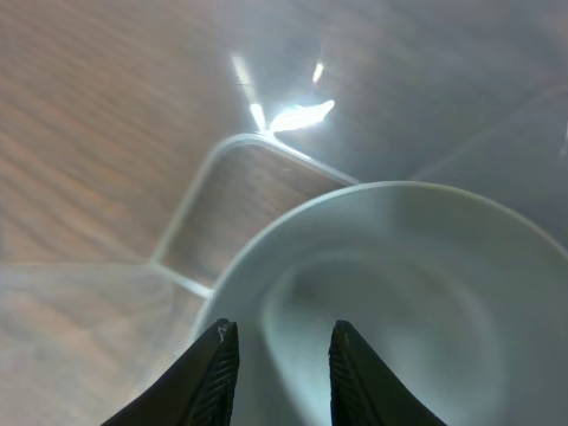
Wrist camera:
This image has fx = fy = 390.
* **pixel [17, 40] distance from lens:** 18.0 centimetres
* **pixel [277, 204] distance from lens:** 16.7 centimetres
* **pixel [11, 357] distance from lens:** 15.4 centimetres
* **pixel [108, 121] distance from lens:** 17.3 centimetres
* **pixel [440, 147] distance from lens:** 17.4 centimetres
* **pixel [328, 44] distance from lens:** 18.3 centimetres
